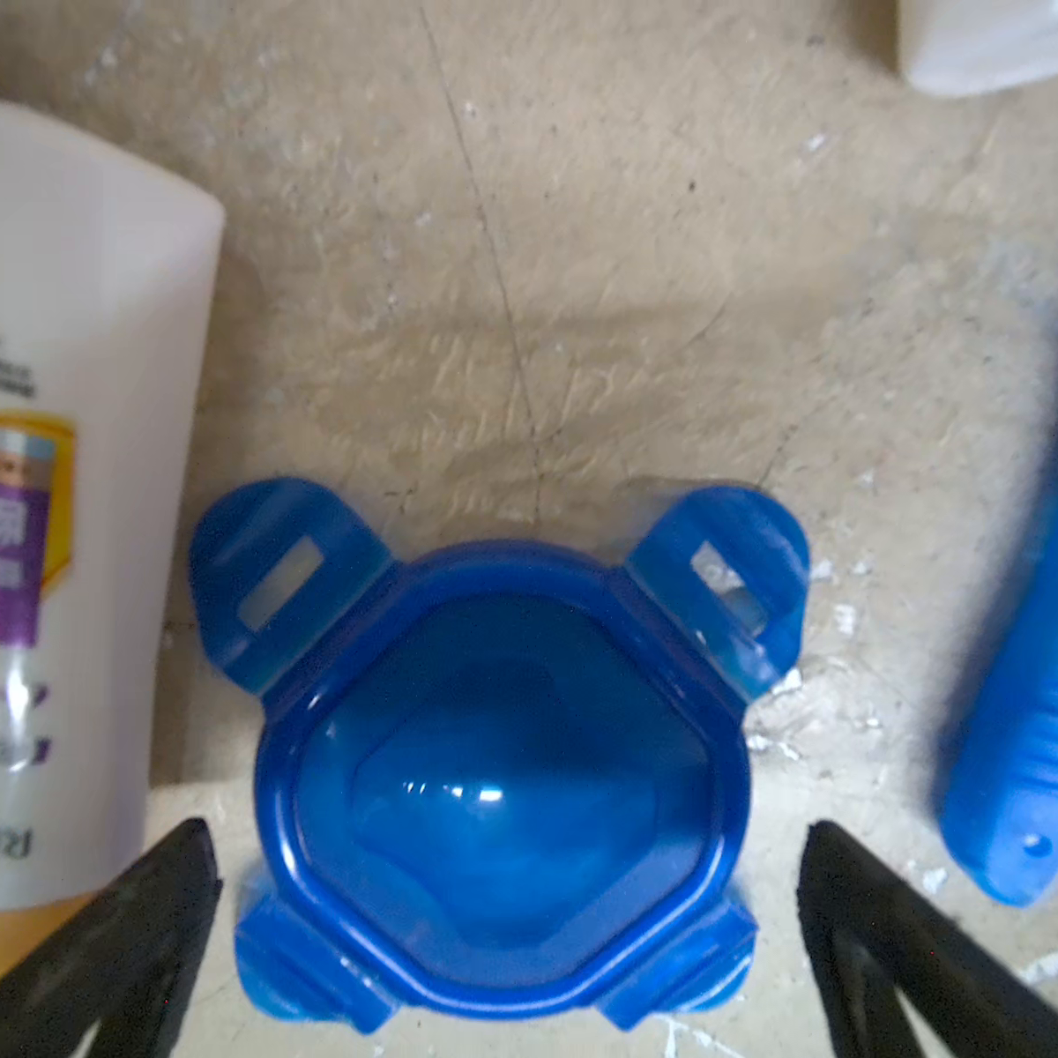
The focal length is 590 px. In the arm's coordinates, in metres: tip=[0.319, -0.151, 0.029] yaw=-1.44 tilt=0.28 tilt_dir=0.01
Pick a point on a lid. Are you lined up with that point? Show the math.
Lid: at (501, 779)
Where the gripper would land: (506, 811)
Gap right in the picture ~ 0.000 m
Gap up in the picture ~ 0.006 m
Picture right, in the arm's axes = (cos(yaw), sin(yaw)) = (cos(-1.44), sin(-1.44)) = (0.130, -0.991)
Picture up, in the arm's axes = (-sin(yaw), cos(yaw)) = (0.991, 0.130)
Move = gap right * picture right + gap up * picture up = 0.000 * (0.130, -0.991) + 0.006 * (0.991, 0.130) = (0.006, 0.001) m
New position = tip + move = (0.319, -0.151) + (0.006, 0.001) = (0.325, -0.150) m
Length of the move = sqrt(0.006**2 + 0.001**2) = 0.006 m
Lined up (within 0.02 m)? 0.006 < 0.02, so yes
